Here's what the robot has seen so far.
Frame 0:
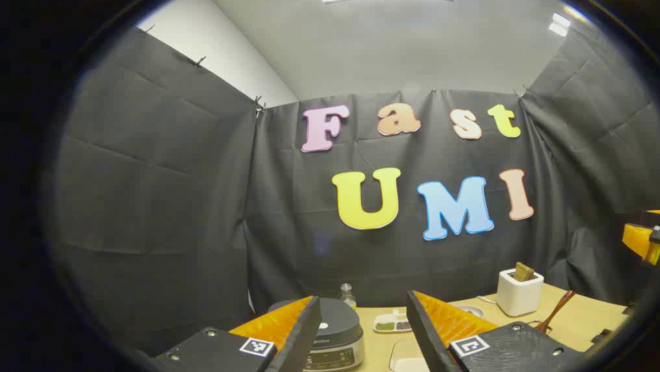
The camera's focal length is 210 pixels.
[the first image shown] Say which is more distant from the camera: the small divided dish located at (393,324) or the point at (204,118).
point at (204,118)
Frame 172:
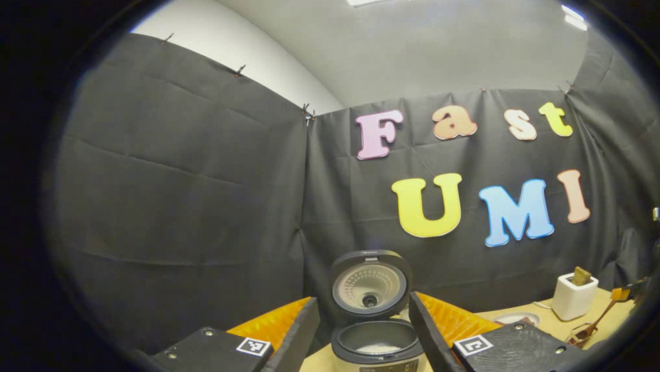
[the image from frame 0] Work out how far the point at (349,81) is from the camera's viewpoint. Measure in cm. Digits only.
293.8
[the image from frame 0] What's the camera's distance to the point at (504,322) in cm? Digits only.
36.9
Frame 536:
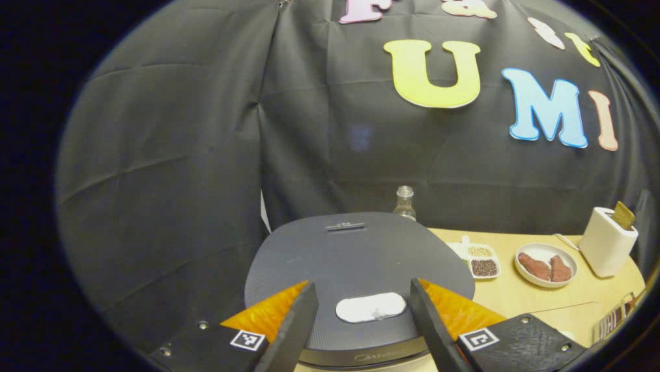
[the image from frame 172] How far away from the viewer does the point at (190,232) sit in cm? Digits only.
68.9
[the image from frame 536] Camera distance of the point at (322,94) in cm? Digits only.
73.1
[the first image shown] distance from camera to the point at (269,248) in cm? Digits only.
109.2
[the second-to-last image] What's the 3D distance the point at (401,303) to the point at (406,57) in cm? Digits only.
308.1
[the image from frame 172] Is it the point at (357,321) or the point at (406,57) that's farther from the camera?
point at (406,57)
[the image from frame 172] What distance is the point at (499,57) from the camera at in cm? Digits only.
150.2
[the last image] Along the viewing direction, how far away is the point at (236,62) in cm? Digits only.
69.5
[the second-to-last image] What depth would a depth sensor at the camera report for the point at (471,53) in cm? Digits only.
169.1
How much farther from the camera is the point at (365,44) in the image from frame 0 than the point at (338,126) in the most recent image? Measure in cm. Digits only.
146.6
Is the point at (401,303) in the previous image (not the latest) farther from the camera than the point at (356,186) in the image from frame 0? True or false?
false
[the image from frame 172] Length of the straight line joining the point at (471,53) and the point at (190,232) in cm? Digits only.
333.4
